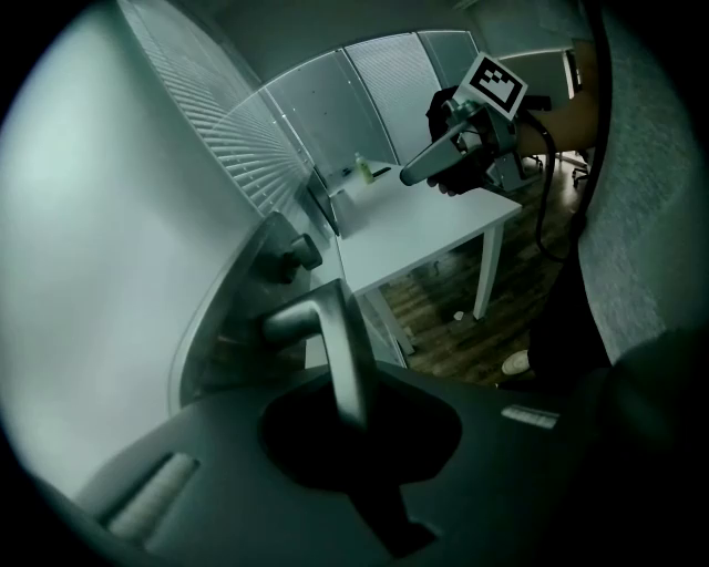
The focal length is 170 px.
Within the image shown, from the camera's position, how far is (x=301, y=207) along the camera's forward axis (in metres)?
0.513

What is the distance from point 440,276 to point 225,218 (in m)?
1.294

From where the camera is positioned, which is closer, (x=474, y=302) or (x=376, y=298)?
(x=376, y=298)

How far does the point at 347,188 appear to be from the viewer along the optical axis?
114.7 centimetres

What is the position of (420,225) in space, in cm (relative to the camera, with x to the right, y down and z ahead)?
(21.0, -16.9, 48.2)

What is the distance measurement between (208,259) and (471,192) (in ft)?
2.301

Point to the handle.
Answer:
[338,344]

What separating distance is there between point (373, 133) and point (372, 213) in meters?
2.086

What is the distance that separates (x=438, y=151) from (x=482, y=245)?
1367 millimetres

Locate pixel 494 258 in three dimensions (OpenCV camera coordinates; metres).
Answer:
(0.545, -0.081, 0.524)

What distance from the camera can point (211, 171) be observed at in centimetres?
14.1

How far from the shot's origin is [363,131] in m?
1.803

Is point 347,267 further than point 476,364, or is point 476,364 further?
point 476,364

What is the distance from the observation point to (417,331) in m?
0.997

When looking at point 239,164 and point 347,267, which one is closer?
point 239,164

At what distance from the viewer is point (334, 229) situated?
24.09 inches

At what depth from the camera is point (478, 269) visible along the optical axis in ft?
3.410

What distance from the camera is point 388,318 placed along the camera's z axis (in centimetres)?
61.7
